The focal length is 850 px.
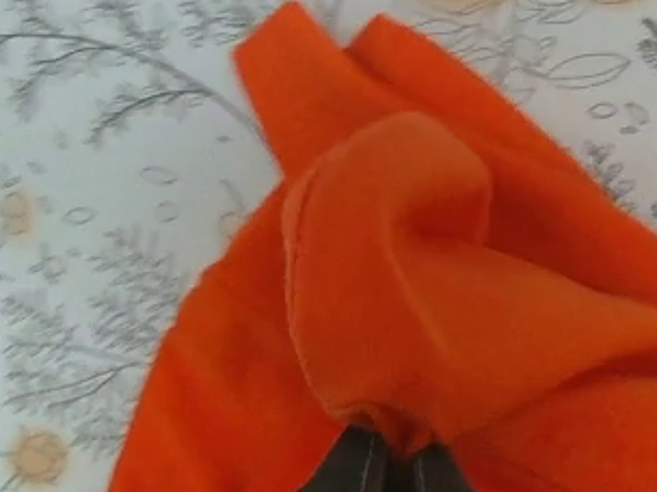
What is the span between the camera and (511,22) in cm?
22.8

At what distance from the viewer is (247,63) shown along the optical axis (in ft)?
0.824

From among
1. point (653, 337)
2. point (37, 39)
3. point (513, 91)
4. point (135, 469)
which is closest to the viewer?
point (653, 337)

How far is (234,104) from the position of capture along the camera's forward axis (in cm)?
25.8

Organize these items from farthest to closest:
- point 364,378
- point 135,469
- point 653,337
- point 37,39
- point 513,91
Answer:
point 37,39 > point 135,469 > point 513,91 > point 653,337 > point 364,378

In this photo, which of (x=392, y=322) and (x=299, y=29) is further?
(x=299, y=29)

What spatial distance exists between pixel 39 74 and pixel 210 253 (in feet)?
0.267

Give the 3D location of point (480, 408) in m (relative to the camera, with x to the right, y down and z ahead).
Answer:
(0.028, 0.030, 0.153)

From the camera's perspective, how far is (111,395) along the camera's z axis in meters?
0.276

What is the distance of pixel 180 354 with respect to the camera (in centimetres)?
25.3

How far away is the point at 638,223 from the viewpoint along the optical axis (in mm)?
204

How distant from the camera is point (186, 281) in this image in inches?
10.44

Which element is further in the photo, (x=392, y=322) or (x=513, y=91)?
(x=513, y=91)

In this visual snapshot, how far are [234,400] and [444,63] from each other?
110 mm

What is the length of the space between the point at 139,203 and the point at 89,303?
1.45 inches

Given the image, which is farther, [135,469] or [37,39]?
[37,39]

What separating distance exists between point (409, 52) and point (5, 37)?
137 millimetres

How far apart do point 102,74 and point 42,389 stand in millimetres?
104

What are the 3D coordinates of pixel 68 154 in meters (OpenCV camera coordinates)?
(-0.081, -0.028, 0.279)

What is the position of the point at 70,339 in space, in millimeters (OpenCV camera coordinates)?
(-83, 31, 281)

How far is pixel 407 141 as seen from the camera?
162 mm

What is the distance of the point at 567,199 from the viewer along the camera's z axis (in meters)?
0.206

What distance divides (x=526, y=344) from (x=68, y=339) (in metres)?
0.173
